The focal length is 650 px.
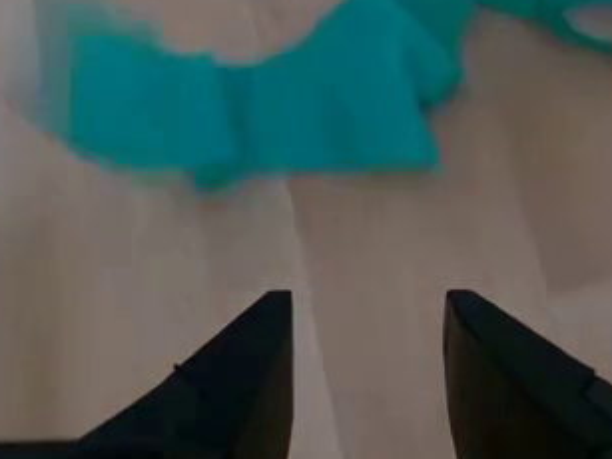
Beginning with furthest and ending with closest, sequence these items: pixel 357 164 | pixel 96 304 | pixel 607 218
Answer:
pixel 96 304 > pixel 357 164 > pixel 607 218

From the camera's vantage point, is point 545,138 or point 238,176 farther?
point 238,176

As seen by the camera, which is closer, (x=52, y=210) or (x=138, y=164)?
(x=138, y=164)

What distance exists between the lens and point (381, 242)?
0.25m

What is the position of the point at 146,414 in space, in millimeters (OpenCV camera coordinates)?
(-16, 18, 64)

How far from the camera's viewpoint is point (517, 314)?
0.22 m

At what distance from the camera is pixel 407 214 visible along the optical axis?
246 mm

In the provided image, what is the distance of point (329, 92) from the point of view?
261 millimetres

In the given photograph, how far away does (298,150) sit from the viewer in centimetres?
26.7

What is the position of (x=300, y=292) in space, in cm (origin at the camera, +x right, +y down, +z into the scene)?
(-0.3, 2.5, 25.6)

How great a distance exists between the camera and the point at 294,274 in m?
0.26

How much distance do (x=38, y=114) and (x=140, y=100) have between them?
0.307 ft

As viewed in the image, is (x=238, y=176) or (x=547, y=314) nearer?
(x=547, y=314)

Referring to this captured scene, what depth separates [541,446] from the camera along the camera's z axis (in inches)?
2.65

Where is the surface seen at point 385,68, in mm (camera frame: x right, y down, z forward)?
(30, -62, 246)

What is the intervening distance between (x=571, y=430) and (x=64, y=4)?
0.35m

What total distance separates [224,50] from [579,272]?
180 mm

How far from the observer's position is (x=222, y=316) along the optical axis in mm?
266

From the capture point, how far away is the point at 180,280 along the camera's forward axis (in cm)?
27.8

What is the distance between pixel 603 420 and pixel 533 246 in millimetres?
171

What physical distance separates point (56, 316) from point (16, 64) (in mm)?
147

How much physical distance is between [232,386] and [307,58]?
22.0cm

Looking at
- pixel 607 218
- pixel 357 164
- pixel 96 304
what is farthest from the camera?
pixel 96 304
